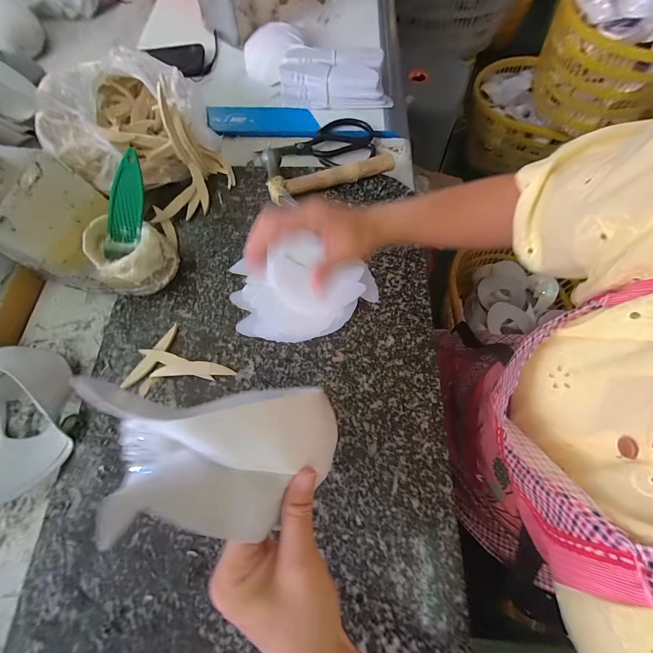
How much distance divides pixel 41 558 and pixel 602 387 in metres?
0.47

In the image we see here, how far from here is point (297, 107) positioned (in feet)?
1.65

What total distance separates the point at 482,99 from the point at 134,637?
173.6 centimetres

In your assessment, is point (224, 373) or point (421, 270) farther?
point (421, 270)

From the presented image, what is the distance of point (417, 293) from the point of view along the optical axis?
0.36 metres

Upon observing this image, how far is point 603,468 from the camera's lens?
0.654ft

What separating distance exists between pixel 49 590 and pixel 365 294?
403 millimetres

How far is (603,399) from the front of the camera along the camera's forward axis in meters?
0.19

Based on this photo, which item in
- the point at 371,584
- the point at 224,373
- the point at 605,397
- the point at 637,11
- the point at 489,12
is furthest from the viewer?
the point at 489,12

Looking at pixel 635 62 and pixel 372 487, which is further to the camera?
pixel 635 62

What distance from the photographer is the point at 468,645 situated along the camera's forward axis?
24.2 centimetres

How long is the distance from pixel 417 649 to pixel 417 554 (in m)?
0.06

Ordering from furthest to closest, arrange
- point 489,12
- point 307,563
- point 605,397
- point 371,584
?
point 489,12 > point 371,584 > point 605,397 > point 307,563

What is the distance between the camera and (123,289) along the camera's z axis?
34.9cm

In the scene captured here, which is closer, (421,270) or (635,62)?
(421,270)

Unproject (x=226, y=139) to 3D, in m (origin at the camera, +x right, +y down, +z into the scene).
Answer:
(-0.169, -0.314, 0.498)

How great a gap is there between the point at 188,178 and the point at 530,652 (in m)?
0.85

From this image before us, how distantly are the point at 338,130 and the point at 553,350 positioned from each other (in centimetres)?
45.6

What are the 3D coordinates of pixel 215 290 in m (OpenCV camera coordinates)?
(-0.138, -0.045, 0.368)

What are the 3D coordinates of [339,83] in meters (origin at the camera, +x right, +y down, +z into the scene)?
(0.020, -0.387, 0.472)

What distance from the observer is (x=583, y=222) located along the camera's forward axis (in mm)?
202

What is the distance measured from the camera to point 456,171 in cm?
139.3

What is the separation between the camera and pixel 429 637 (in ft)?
0.80
